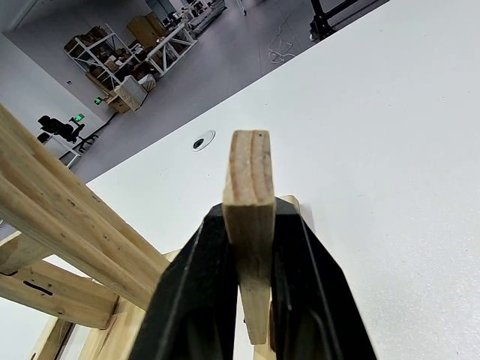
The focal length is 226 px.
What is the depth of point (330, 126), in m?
0.28
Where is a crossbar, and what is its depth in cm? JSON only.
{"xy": [249, 176], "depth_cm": 6.4}
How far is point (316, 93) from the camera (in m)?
0.33
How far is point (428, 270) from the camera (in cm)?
14.7
